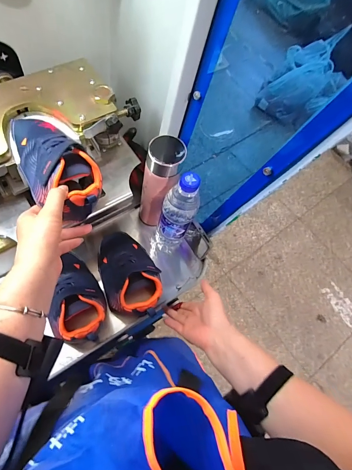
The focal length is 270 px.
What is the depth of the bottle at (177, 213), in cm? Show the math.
Opposite edges: (197, 174), (161, 246)
Real span ≈ 15.6 cm
Span in pixels = sqrt((197 - 161)^2 + (246 - 174)^2) = 80 px
Distance = focal length * real span / span in pixels = 270 * 15.6 / 80 = 52.6 cm
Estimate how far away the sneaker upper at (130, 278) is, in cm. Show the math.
Opposite edges: (125, 232), (125, 314)
Real span ≈ 16.4 cm
Span in pixels = 314 - 232 = 82 px
Distance = focal length * real span / span in pixels = 270 * 16.4 / 82 = 54.0 cm
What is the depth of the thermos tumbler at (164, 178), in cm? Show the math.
Opposite edges: (170, 135), (152, 226)
Real span ≈ 18.4 cm
Span in pixels = sqrt((170 - 152)^2 + (226 - 135)^2) = 93 px
Distance = focal length * real span / span in pixels = 270 * 18.4 / 93 = 53.4 cm
